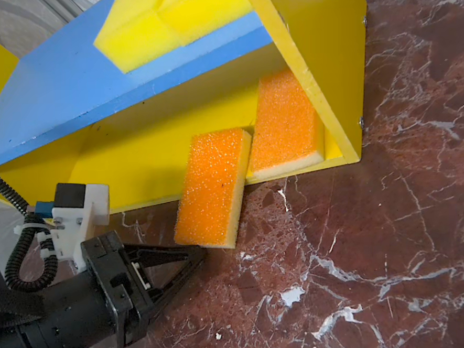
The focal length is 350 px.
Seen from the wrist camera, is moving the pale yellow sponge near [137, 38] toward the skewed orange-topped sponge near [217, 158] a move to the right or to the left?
Right.
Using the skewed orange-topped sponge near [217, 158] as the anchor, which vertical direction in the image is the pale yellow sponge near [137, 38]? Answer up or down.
Up.
